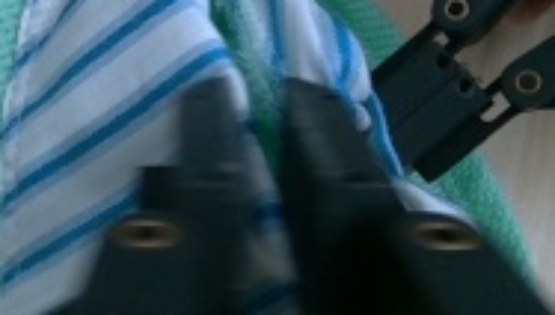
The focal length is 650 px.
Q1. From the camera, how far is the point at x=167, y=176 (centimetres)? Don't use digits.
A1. Eight centimetres.

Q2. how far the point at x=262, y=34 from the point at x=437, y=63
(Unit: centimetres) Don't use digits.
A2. Five centimetres.

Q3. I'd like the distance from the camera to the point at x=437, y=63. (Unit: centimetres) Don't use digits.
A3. Fourteen centimetres.

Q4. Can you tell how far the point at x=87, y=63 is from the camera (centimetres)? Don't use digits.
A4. Eleven centimetres.

